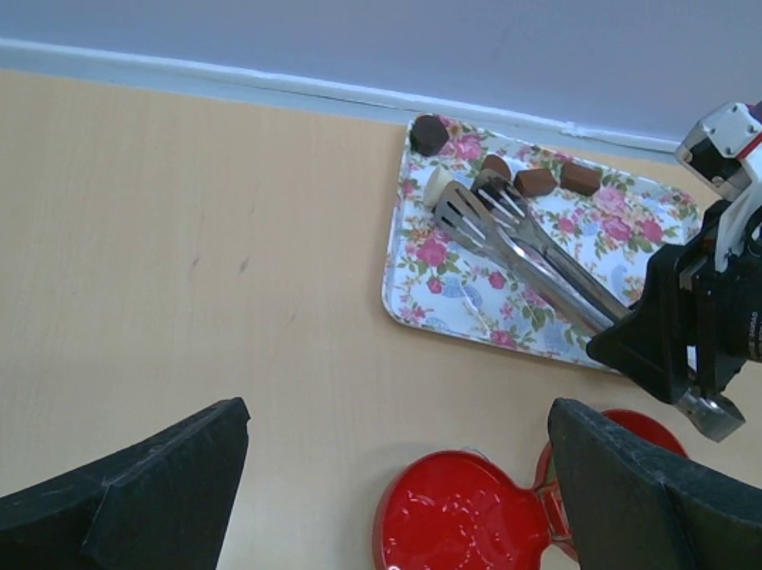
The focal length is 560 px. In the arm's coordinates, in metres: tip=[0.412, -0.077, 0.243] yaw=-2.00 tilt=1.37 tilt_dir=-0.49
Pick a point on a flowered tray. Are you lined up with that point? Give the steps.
Flowered tray: pixel (442, 289)
Going straight down, the gripper lands at: (317, 533)
Gap right in the image ≈ 0.081 m
Gap up in the image ≈ 0.182 m
Image right, in the arm's axes = (cos(yaw), sin(yaw)) = (cos(-2.00), sin(-2.00)) = (-0.416, -0.909)
Image up, in the arm's axes = (-sin(yaw), cos(yaw)) = (0.909, -0.416)
Move = gap right × image right + gap up × image up = 0.081 × (-0.416, -0.909) + 0.182 × (0.909, -0.416) = (0.132, -0.149) m
Goal = tip + move = (0.412, -0.077) + (0.132, -0.149) = (0.544, -0.226) m
Distance to move = √(0.132² + (-0.149)²) = 0.199 m
Lined up (within 0.02 m)? 0.199 ≥ 0.02, so no
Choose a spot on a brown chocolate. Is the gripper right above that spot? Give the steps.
Brown chocolate: pixel (578, 177)
Going straight down, the gripper lands at: (317, 533)
Gap right in the image ≈ 0.209 m
Gap up in the image ≈ 0.314 m
Image right, in the arm's axes = (cos(yaw), sin(yaw)) = (cos(-2.00), sin(-2.00)) = (-0.416, -0.909)
Image up, in the arm's axes = (-sin(yaw), cos(yaw)) = (0.909, -0.416)
Move = gap right × image right + gap up × image up = 0.209 × (-0.416, -0.909) + 0.314 × (0.909, -0.416) = (0.198, -0.321) m
Goal = tip + move = (0.412, -0.077) + (0.198, -0.321) = (0.610, -0.398) m
Distance to move = √(0.198² + (-0.321)²) = 0.377 m
Lined up (within 0.02 m)? 0.377 ≥ 0.02, so no
